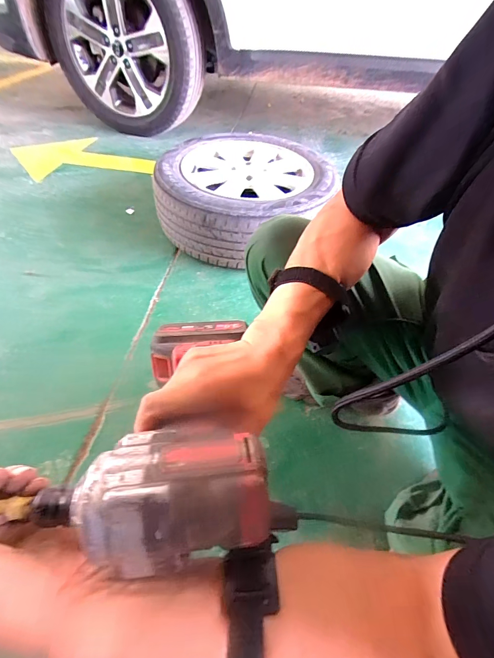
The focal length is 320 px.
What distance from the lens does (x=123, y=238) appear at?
1056 mm

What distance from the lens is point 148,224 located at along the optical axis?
3.748ft

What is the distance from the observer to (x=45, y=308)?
2.738 feet

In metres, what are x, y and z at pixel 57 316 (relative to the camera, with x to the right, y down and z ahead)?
(-0.481, -0.032, 0.816)

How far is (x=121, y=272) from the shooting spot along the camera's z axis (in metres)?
0.95

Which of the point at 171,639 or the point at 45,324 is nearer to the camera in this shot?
the point at 171,639

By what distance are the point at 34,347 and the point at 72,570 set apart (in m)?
0.69

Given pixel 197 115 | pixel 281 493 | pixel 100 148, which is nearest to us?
pixel 281 493

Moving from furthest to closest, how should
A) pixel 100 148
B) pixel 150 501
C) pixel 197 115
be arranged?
pixel 197 115 → pixel 100 148 → pixel 150 501

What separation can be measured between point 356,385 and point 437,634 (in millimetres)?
421

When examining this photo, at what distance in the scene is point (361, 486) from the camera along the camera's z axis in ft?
1.96

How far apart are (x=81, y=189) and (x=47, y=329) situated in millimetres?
721

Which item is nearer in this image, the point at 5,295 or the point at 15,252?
the point at 5,295

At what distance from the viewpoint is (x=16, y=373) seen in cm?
70.6

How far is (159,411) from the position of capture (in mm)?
253

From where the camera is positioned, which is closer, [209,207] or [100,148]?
[209,207]

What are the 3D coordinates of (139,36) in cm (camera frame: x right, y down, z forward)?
(-45.2, -123.7, 135.9)

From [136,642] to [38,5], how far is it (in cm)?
212.8

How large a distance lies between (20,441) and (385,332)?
0.68 metres

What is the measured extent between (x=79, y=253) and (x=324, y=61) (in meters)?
1.29

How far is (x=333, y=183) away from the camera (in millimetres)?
932

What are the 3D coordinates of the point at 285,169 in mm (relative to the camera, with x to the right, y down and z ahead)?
(128, -524, 1048)

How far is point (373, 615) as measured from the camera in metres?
0.19
